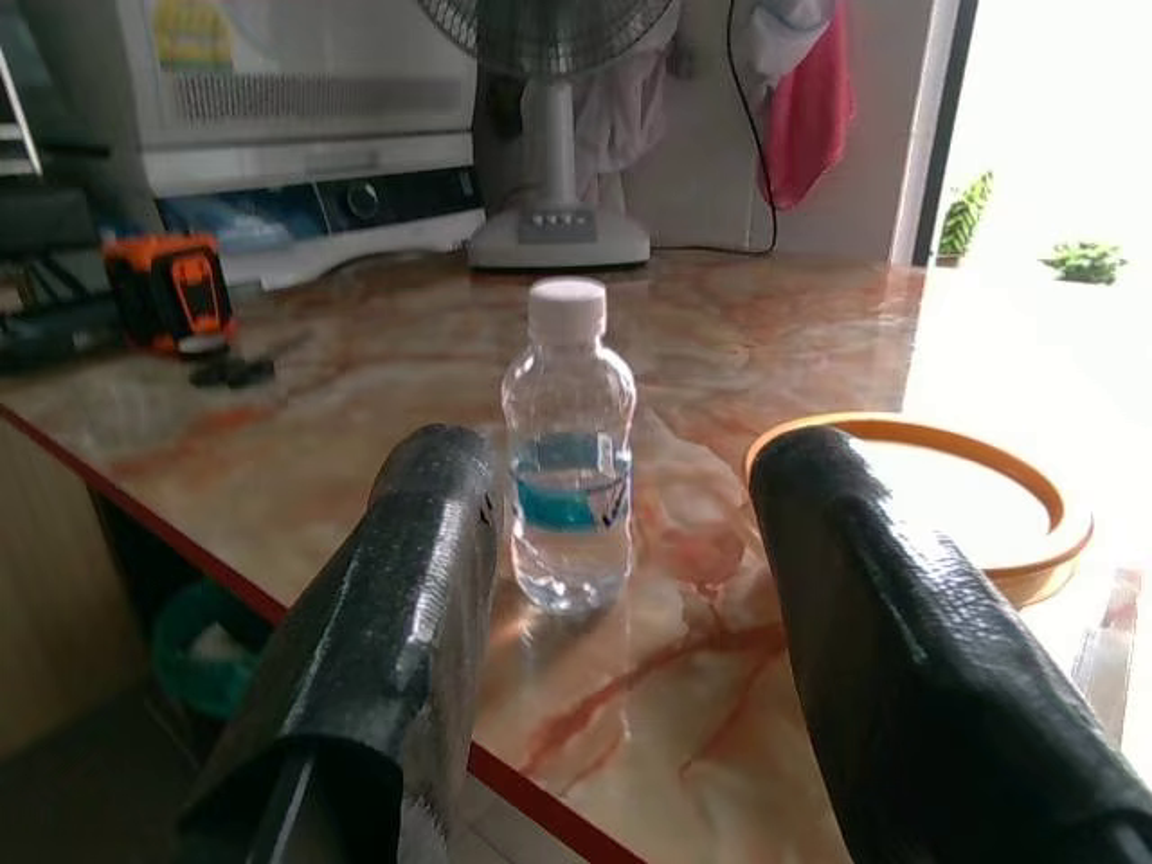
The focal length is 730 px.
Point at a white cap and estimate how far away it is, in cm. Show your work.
Pixel: (566, 306)
Edges: (530, 310), (605, 310)
Span in pixels = 605 - 530 = 75 px
True span ≈ 2.8 cm
Depth = focal length * true span / span in pixels = 730 * 2.8 / 75 = 27.3 cm
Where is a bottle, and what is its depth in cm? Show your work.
Pixel: (569, 387)
Edges: (568, 279), (568, 612)
Span in pixels = 612 - 279 = 333 px
True span ≈ 13.6 cm
Depth = focal length * true span / span in pixels = 730 * 13.6 / 333 = 29.8 cm
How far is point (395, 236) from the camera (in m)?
1.113
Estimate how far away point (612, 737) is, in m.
0.248
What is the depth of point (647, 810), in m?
0.222
